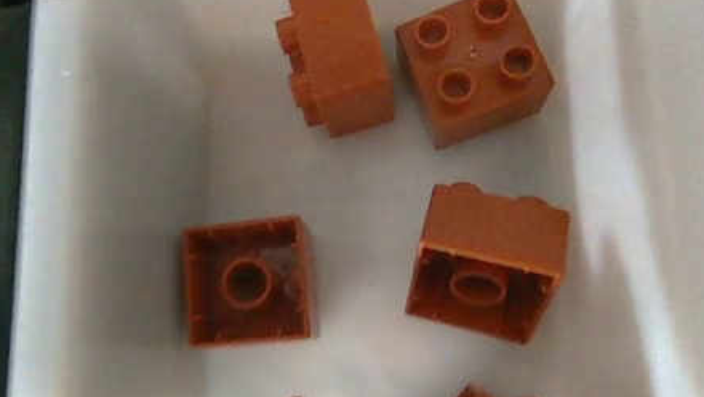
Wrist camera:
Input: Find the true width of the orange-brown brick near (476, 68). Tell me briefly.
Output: Just about 3.2 centimeters.
